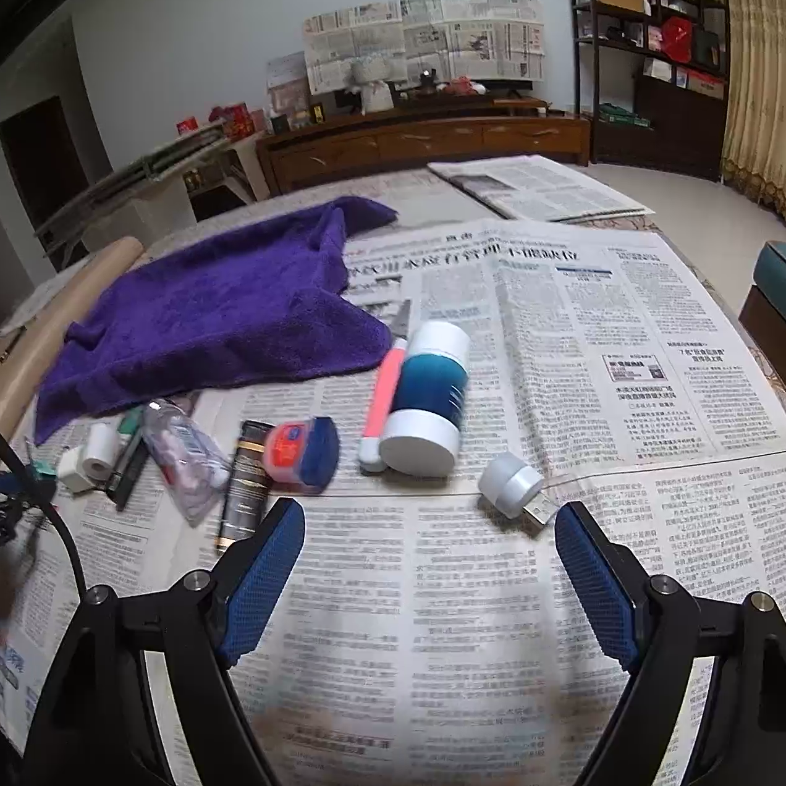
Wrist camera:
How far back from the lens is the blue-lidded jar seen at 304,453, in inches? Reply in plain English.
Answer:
Seen from the camera, the blue-lidded jar seen at 304,453 lies at a depth of 6.9 inches.
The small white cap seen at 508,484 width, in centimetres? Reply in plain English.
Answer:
The small white cap seen at 508,484 measures 2.4 centimetres across.
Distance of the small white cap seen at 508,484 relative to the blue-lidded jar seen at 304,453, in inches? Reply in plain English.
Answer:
The 3D distance between the blue-lidded jar seen at 304,453 and the small white cap seen at 508,484 comes to 3.7 inches.
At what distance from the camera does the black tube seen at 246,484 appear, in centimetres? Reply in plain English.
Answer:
In this image, the depth of the black tube seen at 246,484 is roughly 17.6 centimetres.
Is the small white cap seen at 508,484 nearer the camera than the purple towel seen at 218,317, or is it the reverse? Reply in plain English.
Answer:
Looking at the small white cap seen at 508,484 and the purple towel seen at 218,317, the camera sits closer to the small white cap.
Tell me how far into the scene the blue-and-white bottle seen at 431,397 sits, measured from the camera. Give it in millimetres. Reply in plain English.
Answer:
The blue-and-white bottle seen at 431,397 has a depth from the camera of 171 millimetres.
